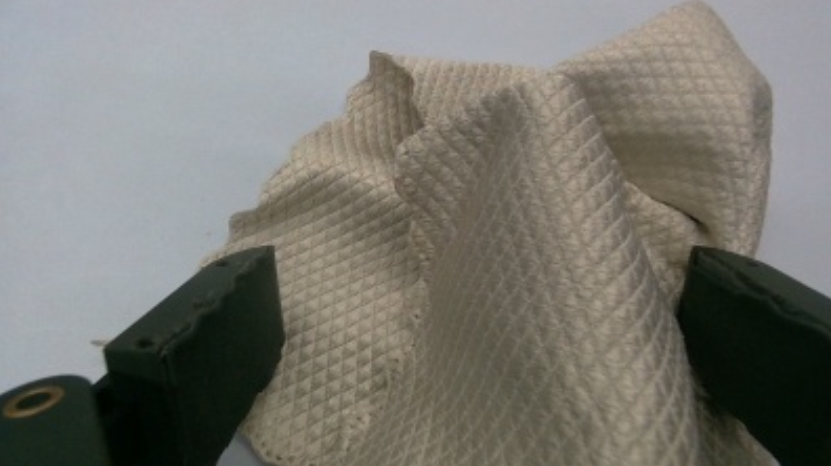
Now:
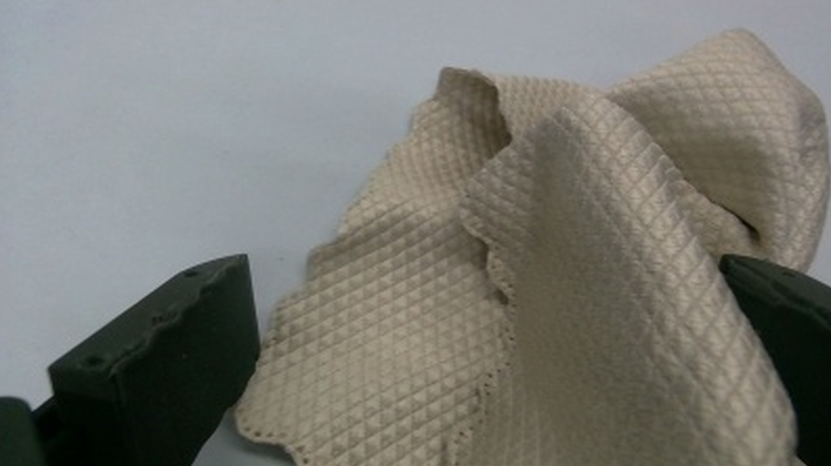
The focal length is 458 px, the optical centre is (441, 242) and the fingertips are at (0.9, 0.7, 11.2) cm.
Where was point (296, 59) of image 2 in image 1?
[243, 52]
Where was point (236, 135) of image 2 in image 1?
[181, 122]
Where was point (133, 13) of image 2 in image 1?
[102, 14]
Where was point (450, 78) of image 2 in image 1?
[380, 61]
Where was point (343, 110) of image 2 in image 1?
[281, 96]
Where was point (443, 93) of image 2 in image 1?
[376, 74]
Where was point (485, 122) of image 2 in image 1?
[409, 108]
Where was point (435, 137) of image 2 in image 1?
[367, 119]
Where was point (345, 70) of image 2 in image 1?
[287, 60]
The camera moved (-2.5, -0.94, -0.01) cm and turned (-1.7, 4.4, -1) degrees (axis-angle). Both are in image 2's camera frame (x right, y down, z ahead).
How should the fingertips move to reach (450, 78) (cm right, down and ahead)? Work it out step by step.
Match in image 1: (380, 61)
Lens distortion: small
With the camera's turn undone = (380, 61) rotated by (1.7, -4.4, 1) degrees = (346, 41)
Shift in x = 346 - 450 = -104 px
Pixels from centre = 346 - 441 = -95 px
Depth = (focal length * move right - pixels from centre * move ahead) / shift = (458 * (-2.5) - (-95) * (-0.01)) / (-104) = (-1145 - 0.95) / (-104) = -1145.95 / (-104) = 11.0 cm
Right of the camera = (x - centre x) * depth / focal length = (450 - 441) * 11.0 / 458 = 0.2 cm
Down from the camera = (y - centre y) * depth / focal length = (78 - 242) * 11.0 / 458 = -3.9 cm
From the fingertips = (right, down, depth) - fingertips = (0.2, -3.9, 11.0) - (0.9, 0.7, 11.2) = (-0.7, -4.6, -0.2) cm
Between the fingers? no
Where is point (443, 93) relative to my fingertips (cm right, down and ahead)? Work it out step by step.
Match in image 1: (376, 74)
Lens distortion: small
With the camera's turn undone = (376, 74) rotated by (1.7, -4.4, 1) degrees = (342, 54)
Shift in x = 342 - 443 = -101 px
Pixels from centre = 342 - 441 = -99 px
Depth = (focal length * move right - pixels from centre * move ahead) / shift = (458 * (-2.5) - (-99) * (-0.01)) / (-101) = (-1145 - 0.99) / (-101) = -1145.99 / (-101) = 11.3 cm
Right of the camera = (x - centre x) * depth / focal length = (443 - 441) * 11.3 / 458 = 0.0 cm
Down from the camera = (y - centre y) * depth / focal length = (93 - 242) * 11.3 / 458 = -3.7 cm
From the fingertips = (right, down, depth) - fingertips = (0.0, -3.7, 11.3) - (0.9, 0.7, 11.2) = (-0.9, -4.4, 0.1) cm
Between the fingers? no
